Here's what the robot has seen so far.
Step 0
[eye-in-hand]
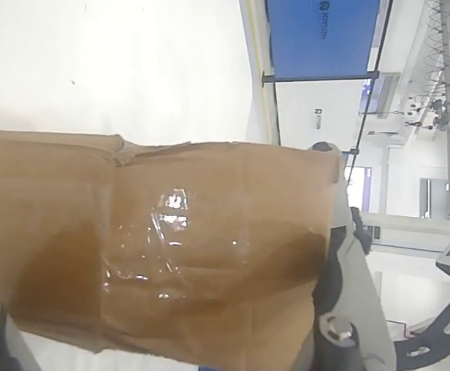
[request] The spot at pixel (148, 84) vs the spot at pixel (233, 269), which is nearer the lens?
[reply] spot at pixel (233, 269)
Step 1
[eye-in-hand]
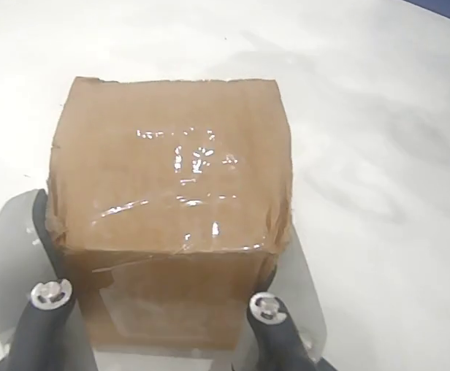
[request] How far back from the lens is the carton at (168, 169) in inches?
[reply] 4.2
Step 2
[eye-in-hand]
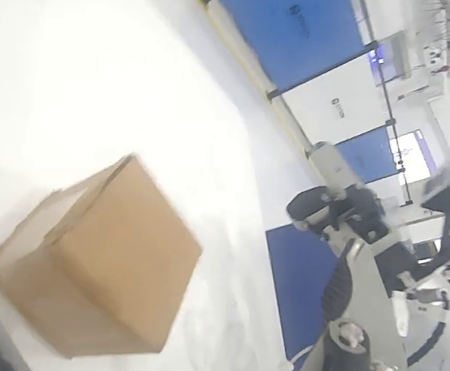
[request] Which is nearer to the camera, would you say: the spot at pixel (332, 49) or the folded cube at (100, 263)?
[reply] folded cube at (100, 263)
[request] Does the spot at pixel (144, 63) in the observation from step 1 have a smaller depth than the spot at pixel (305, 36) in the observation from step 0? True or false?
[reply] true
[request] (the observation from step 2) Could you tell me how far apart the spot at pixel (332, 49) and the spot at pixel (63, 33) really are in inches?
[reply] 153.5
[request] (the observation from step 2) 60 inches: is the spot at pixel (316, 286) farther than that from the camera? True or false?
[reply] false
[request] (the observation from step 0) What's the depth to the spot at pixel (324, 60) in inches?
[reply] 152.2
